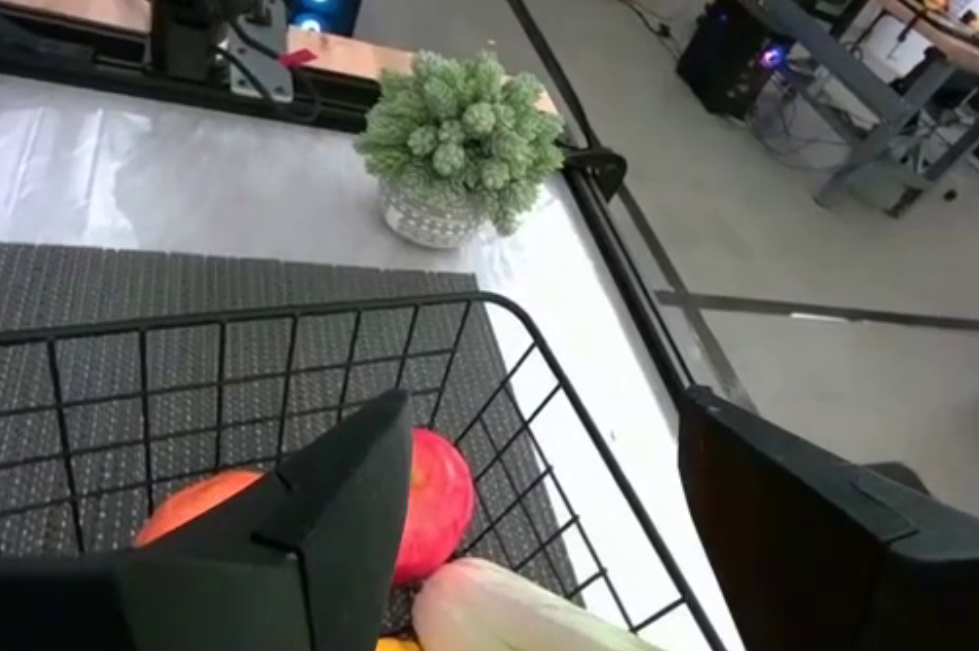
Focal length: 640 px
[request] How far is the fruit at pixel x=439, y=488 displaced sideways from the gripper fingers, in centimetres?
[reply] 3.9 centimetres to the left
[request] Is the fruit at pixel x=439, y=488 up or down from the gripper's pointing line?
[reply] down
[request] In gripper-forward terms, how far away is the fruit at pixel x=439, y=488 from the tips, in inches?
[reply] 5.9 inches
